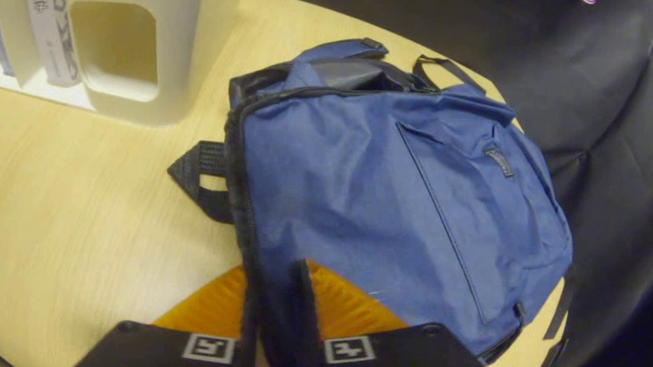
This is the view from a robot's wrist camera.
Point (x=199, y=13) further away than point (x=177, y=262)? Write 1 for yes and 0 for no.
0
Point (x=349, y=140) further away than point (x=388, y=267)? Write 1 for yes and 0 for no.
1
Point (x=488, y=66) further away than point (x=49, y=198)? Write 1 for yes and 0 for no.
1
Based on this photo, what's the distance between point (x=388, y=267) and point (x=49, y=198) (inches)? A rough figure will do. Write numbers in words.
Eleven inches.
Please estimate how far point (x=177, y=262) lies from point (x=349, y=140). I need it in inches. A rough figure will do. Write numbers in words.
Seven inches.
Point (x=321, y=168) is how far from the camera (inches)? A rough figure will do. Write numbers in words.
Eight inches.
